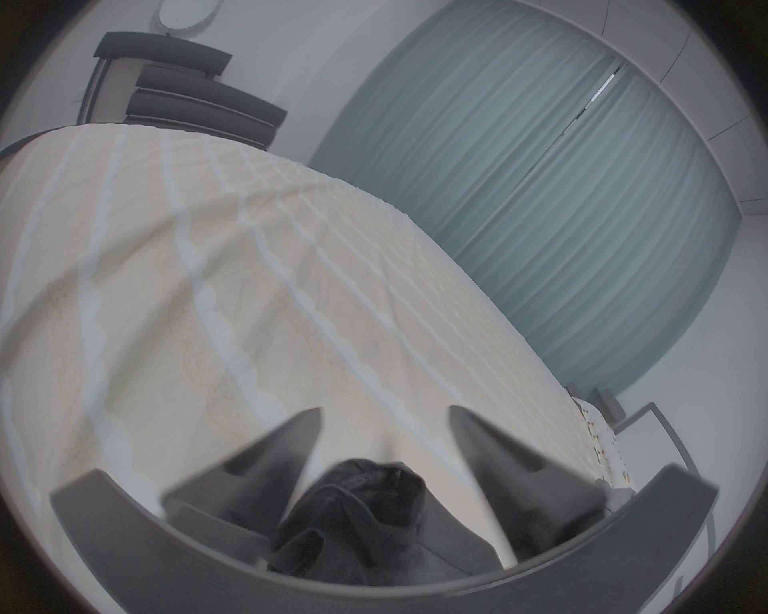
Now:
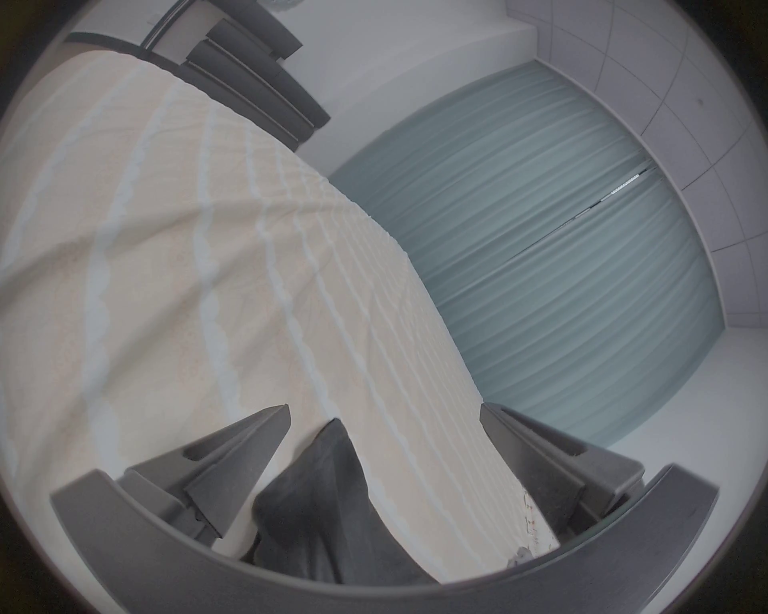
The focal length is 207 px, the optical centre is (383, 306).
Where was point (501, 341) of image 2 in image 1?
[528, 275]
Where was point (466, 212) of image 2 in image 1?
[454, 155]
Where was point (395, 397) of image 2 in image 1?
[433, 348]
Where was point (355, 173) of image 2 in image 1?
[332, 153]
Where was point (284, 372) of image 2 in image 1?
[302, 345]
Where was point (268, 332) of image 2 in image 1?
[275, 309]
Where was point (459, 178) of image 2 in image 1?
[435, 124]
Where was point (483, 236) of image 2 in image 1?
[478, 174]
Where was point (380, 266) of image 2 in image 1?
[382, 229]
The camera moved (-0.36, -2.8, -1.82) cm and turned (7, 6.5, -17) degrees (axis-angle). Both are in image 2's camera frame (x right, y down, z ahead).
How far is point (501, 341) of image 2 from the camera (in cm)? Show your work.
Match in image 1: (528, 275)
Lens distortion: too large to triangulate
Estimated depth ≈ 128.9 cm
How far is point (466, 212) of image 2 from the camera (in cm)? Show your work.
Match in image 1: (454, 155)
Lens distortion: too large to triangulate
Estimated depth ≈ 140.0 cm
